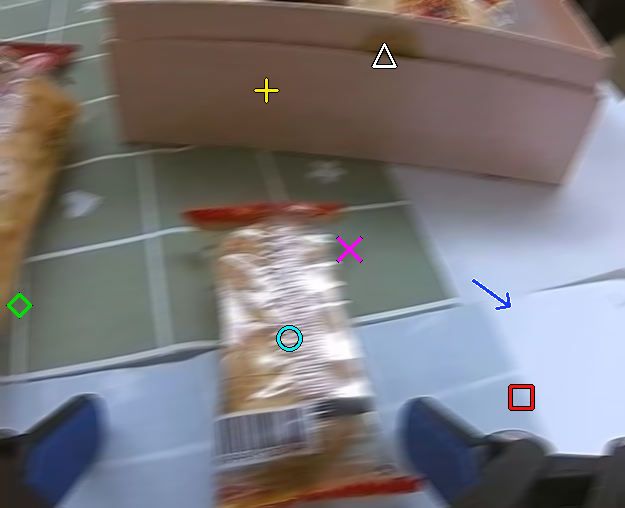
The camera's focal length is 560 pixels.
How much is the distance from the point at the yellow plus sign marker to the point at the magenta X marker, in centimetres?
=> 7.0 cm.
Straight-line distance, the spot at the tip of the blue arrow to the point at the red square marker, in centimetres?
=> 3.6 cm.
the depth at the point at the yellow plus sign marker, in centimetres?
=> 21.2 cm.
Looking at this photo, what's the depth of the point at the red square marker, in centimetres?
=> 17.1 cm.
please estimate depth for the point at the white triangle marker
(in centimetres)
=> 19.8 cm.
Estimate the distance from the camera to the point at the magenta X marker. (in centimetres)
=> 20.3 cm.
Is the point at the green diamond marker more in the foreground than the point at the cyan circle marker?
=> No.
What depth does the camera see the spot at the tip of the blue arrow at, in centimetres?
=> 19.4 cm.
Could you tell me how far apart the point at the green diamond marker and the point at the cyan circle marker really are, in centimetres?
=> 9.9 cm.
